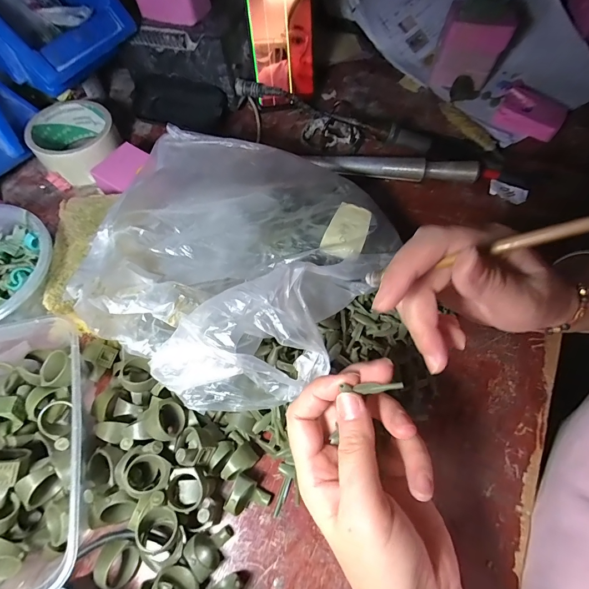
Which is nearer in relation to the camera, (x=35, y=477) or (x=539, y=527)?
(x=35, y=477)

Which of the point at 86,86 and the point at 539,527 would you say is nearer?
the point at 539,527

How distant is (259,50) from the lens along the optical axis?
0.406 meters

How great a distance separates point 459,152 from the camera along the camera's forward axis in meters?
0.410

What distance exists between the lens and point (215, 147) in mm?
311

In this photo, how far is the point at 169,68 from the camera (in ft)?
1.363

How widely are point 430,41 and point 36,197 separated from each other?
546 mm

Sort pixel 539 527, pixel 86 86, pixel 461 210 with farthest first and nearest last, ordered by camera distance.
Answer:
1. pixel 86 86
2. pixel 461 210
3. pixel 539 527

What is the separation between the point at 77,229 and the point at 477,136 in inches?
17.61

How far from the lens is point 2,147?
36.0 cm

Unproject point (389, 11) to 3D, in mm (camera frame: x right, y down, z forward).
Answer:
(134, -395, 501)

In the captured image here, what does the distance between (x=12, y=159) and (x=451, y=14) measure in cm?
51.5

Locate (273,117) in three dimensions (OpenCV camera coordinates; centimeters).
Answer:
(-2.7, -22.4, 45.2)

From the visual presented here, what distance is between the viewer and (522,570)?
0.763ft

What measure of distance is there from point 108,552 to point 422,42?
0.670 m

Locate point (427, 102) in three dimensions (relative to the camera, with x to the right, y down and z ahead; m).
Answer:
(0.175, -0.251, 0.465)

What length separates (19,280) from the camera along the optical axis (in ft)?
0.903

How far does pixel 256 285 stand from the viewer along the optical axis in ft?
0.758

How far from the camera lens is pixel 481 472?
264 mm

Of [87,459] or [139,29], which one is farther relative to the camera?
[139,29]

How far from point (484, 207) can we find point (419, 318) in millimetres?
256

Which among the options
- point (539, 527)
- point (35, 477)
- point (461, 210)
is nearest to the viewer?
point (35, 477)

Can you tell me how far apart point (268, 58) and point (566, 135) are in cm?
37.9
